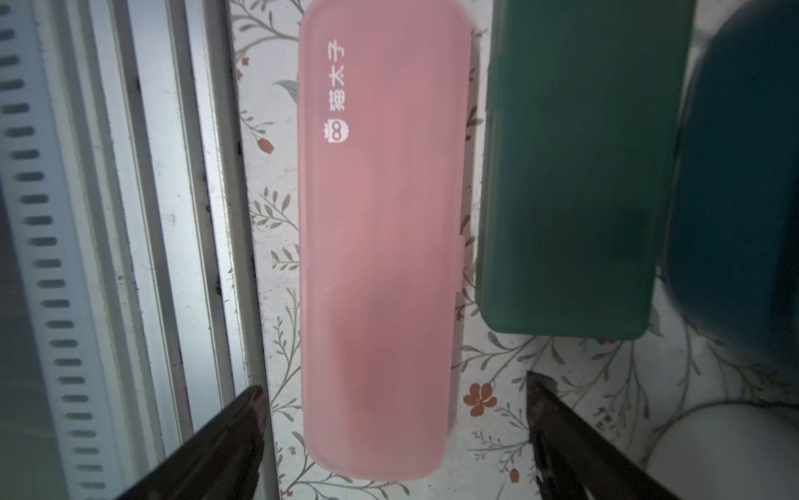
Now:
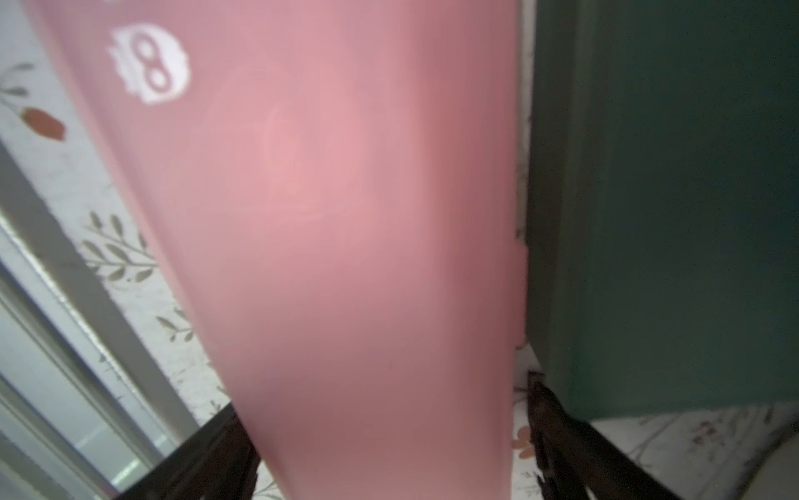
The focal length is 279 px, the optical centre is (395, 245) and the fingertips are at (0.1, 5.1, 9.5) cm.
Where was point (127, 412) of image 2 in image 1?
[225, 313]
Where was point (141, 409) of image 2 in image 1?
[234, 313]
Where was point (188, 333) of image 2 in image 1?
[284, 265]
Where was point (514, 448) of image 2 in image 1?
[465, 402]
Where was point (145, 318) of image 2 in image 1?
[264, 250]
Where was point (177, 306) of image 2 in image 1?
[286, 246]
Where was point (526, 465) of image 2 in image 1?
[477, 423]
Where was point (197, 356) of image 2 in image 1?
[283, 281]
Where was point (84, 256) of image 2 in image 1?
[251, 208]
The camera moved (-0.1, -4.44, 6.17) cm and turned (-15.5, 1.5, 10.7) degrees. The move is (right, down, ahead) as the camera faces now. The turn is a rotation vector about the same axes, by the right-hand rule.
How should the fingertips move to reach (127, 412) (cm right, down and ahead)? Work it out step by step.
Match in image 1: (225, 313)
Lens distortion: small
Without the rotation = (225, 313) rotated by (15.5, -1.5, -10.7) degrees = (231, 267)
Parallax in y = 267 − 412 = -145 px
Pixels from centre = 267 − 245 = 22 px
Depth = (focal length × move down − pixels from centre × move ahead) ÷ parallax = (279 × (-4.44) − 22 × 6.17) ÷ (-145) = (-1238.76 − 135.74) ÷ (-145) = -1374.5 ÷ (-145) = 9.5 cm
Right of the camera ≈ -9.2 cm
Down from the camera ≈ 5.3 cm
From the fingertips = (right, down, depth) − fingertips = (-9.2, 5.3, 9.5) − (0.1, 5.1, 9.5) = (-9.3, 0.2, 0.0) cm
Between the fingers? no
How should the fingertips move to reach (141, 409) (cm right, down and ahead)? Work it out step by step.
Match in image 1: (234, 313)
Lens distortion: small
Without the rotation = (234, 313) rotated by (15.5, -1.5, -10.7) degrees = (239, 265)
Parallax in y = 265 − 409 = -144 px
Pixels from centre = 265 − 245 = 20 px
Depth = (focal length × move down − pixels from centre × move ahead) ÷ parallax = (279 × (-4.44) − 20 × 6.17) ÷ (-144) = (-1238.76 − 123.4) ÷ (-144) = -1362.16 ÷ (-144) = 9.5 cm
Right of the camera ≈ -8.7 cm
Down from the camera ≈ 5.2 cm
From the fingertips = (right, down, depth) − fingertips = (-8.7, 5.2, 9.5) − (0.1, 5.1, 9.5) = (-8.8, 0.1, 0.0) cm
Between the fingers? no
